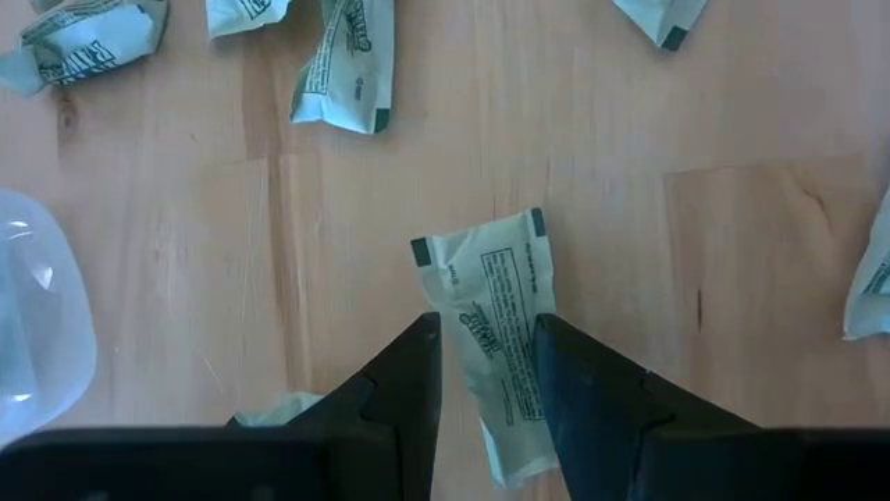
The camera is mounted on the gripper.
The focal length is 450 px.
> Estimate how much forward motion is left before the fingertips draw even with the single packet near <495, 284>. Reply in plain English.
7 mm from the fingertips.
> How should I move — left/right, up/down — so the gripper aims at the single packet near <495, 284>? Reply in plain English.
2 mm right and 10 mm up should do it.
